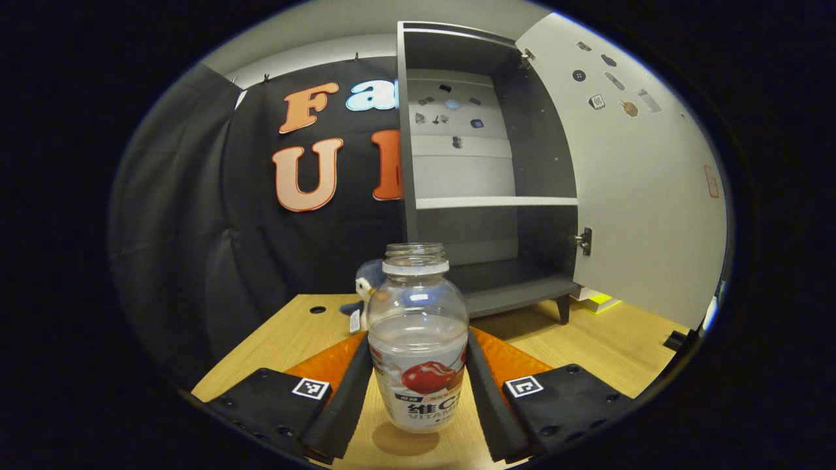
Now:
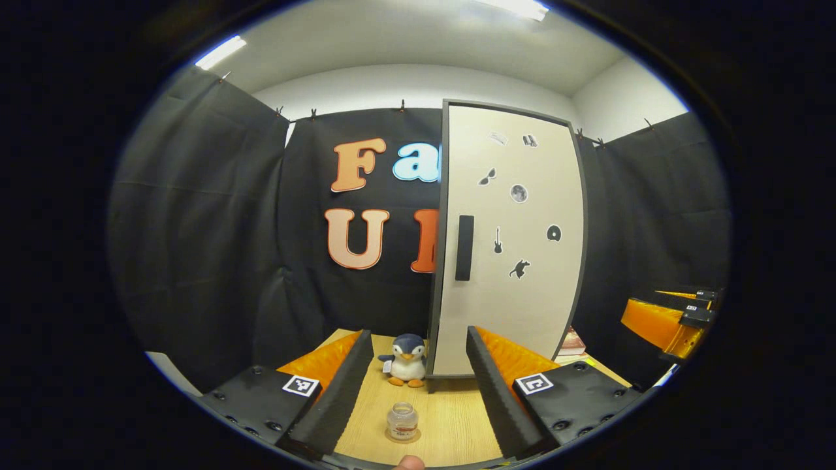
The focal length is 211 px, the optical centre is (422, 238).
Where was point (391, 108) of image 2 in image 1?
[344, 60]
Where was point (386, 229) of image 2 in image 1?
[341, 157]
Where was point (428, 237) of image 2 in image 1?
[389, 159]
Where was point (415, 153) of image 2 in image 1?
[370, 88]
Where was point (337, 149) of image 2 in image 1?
[287, 98]
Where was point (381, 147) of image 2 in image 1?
[334, 89]
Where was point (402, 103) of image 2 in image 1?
[356, 55]
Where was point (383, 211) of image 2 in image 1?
[335, 139]
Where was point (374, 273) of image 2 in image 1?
[330, 212]
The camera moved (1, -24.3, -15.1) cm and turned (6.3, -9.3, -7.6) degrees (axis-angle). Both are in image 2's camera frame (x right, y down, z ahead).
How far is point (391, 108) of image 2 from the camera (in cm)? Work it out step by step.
Same point in image 1: (344, 60)
Lens distortion: too large to triangulate
Depth ≈ 97.7 cm
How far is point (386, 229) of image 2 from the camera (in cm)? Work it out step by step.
Same point in image 1: (341, 157)
Lens distortion: too large to triangulate
Depth ≈ 94.2 cm
